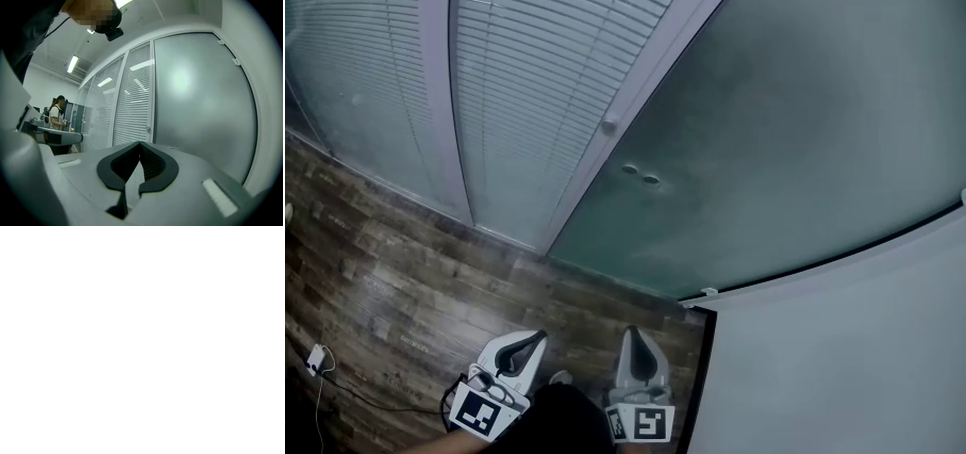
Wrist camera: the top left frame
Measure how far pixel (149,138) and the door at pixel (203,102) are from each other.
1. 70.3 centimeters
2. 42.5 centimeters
2
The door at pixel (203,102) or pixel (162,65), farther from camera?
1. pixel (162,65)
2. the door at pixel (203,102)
1
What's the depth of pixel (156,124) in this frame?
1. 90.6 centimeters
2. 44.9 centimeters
2
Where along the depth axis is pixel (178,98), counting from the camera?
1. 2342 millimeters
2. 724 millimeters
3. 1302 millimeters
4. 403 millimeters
4
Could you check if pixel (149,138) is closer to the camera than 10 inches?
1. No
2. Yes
1
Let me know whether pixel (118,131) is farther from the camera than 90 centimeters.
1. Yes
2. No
2
